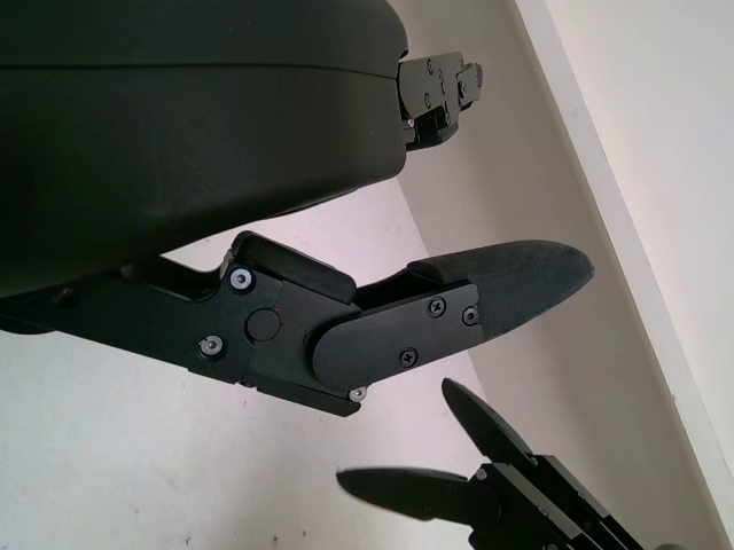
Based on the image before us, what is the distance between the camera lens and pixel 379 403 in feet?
1.02

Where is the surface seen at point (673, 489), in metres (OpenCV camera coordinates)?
(0.322, 0.229, 0.467)

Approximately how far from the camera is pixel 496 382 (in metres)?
0.50

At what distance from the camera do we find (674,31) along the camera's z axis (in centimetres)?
37.8

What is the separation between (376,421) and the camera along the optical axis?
30.1 centimetres

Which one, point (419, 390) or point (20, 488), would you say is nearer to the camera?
point (20, 488)

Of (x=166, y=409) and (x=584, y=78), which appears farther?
(x=584, y=78)

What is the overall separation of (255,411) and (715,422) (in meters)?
0.45

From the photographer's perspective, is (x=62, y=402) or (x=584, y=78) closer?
(x=62, y=402)

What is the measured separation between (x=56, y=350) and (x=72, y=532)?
6.3cm

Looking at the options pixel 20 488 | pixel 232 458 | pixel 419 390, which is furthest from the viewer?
pixel 419 390

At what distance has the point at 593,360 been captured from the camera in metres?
0.46

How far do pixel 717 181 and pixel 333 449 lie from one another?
0.40 meters

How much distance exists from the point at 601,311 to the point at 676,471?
18.8 cm

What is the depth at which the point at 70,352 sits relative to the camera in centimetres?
17.0

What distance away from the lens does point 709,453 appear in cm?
42.8

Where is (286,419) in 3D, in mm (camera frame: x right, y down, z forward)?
(-43, 80, 243)

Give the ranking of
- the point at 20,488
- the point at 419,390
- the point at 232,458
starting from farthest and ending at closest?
1. the point at 419,390
2. the point at 232,458
3. the point at 20,488

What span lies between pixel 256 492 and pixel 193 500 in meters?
0.03

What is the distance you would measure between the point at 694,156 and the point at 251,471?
43.6 cm

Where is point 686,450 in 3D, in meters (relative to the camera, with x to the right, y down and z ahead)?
(0.326, 0.183, 0.453)

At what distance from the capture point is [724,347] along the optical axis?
0.42 meters

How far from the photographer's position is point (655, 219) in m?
0.41
